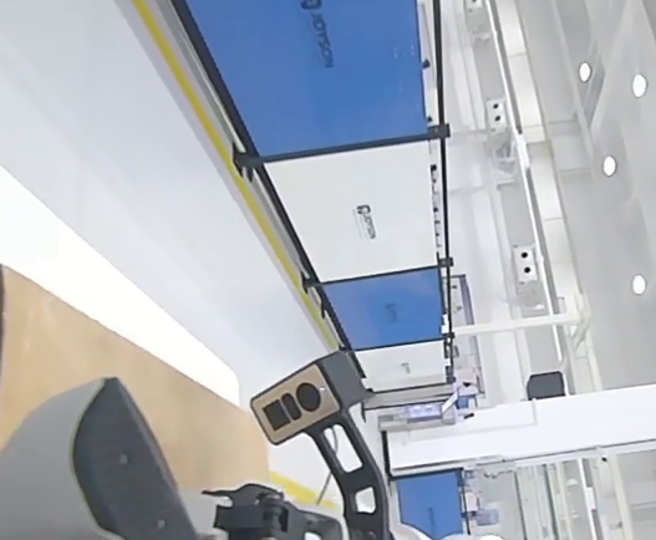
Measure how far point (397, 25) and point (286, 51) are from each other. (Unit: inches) 19.4 inches.
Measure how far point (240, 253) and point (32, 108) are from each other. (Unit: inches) 61.9 inches.
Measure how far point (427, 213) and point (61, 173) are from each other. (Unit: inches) 99.1 inches.
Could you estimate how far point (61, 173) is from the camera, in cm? 182.2 centimetres.
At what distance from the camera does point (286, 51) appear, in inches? 112.8 inches.
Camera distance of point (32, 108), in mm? 1758 millimetres.
